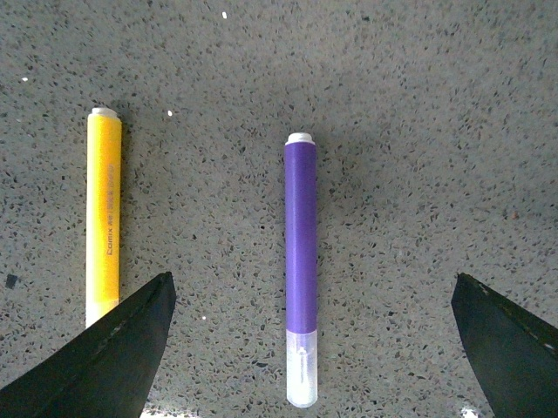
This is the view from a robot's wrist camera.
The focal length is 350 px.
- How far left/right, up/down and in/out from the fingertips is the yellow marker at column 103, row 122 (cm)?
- 9.5 centimeters left, 2.3 centimeters up and 9.3 centimeters forward
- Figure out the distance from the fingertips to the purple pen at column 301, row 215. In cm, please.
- Approx. 7.2 centimeters
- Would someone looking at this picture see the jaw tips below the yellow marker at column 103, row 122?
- Yes
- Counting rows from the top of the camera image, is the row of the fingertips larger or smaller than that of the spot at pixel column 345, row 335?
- Smaller
